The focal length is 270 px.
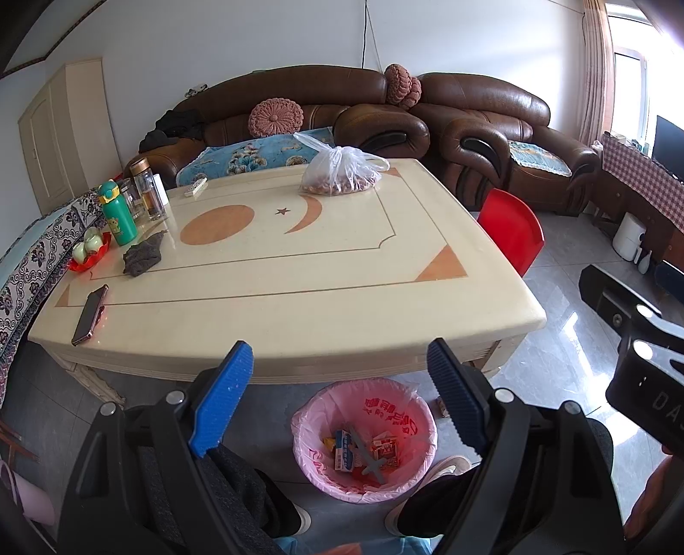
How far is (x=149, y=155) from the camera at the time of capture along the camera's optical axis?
114.8cm

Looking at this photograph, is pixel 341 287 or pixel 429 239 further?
pixel 429 239

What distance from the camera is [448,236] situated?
51.6cm

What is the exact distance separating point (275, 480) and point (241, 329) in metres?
0.506

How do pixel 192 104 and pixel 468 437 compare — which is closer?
pixel 468 437

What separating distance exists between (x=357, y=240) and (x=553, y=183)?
1653 millimetres

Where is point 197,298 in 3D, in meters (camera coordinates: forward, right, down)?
(0.419, -0.256, 0.037)

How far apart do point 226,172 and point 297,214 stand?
0.899 meters

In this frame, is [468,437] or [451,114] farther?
[451,114]

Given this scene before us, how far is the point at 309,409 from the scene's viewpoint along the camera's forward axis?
17.93 inches

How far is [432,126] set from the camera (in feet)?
4.359

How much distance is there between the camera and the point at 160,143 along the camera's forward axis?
3.995ft

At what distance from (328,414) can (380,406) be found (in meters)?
0.120

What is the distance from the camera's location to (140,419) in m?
0.063

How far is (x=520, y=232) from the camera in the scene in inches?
22.57

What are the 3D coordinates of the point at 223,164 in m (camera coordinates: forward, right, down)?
(1.233, -0.642, -0.610)

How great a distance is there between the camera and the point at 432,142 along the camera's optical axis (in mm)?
1346
